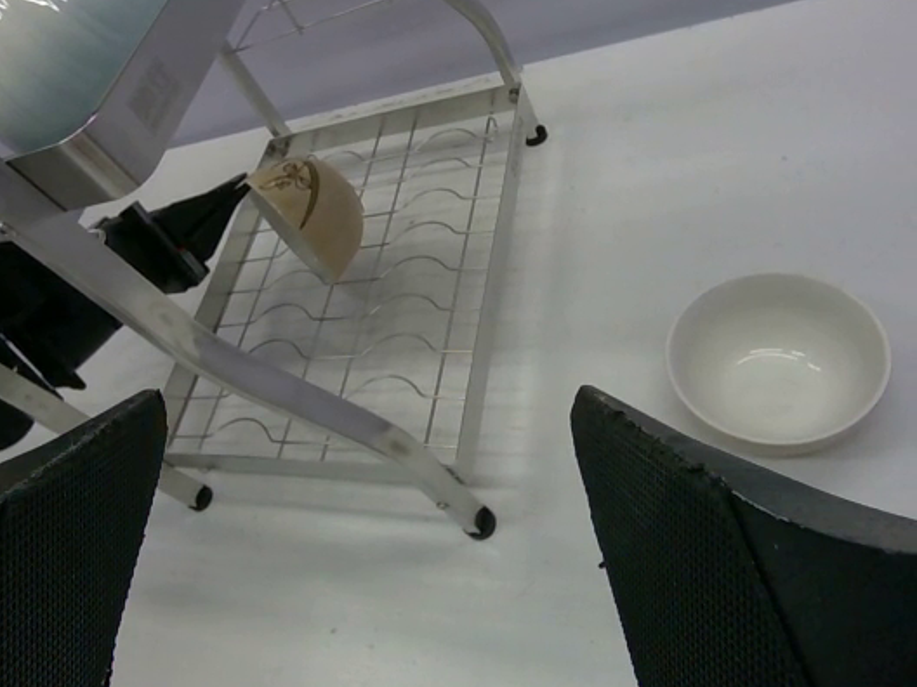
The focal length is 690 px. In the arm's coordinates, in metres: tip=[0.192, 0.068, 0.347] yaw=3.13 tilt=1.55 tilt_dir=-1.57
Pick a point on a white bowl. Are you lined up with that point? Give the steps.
White bowl: at (775, 358)
Going straight down, the gripper lands at: (641, 662)
Error right in the image ≈ 0.125 m
Error up in the image ≈ 0.168 m
Image right, in the arm's axes = (cos(yaw), sin(yaw)) = (cos(3.13), sin(3.13)) = (-1.000, 0.012)
Image up, in the arm's axes = (-sin(yaw), cos(yaw)) = (-0.012, -1.000)
Move = error right × image right + error up × image up = 0.125 × (-1.000, 0.012) + 0.168 × (-0.012, -1.000) = (-0.127, -0.167) m
Goal = tip + move = (0.192, 0.068) + (-0.127, -0.167) = (0.065, -0.099) m
Length of the move = √((-0.127)² + (-0.167)²) = 0.210 m
Lined up (within 0.02 m)? 0.210 ≥ 0.02, so no
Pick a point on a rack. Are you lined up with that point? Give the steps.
Rack: at (19, 196)
Going straight down, the gripper lands at: (641, 662)
Error right in the image ≈ -0.134 m
Error up in the image ≈ 0.106 m
Image right, in the arm's axes = (cos(yaw), sin(yaw)) = (cos(3.13), sin(3.13)) = (-1.000, 0.012)
Image up, in the arm's axes = (-sin(yaw), cos(yaw)) = (-0.012, -1.000)
Move = error right × image right + error up × image up = -0.134 × (-1.000, 0.012) + 0.106 × (-0.012, -1.000) = (0.133, -0.108) m
Goal = tip + move = (0.192, 0.068) + (0.133, -0.108) = (0.325, -0.040) m
Length of the move = √(0.133² + (-0.108)²) = 0.171 m
Lined up (within 0.02 m)? 0.171 ≥ 0.02, so no
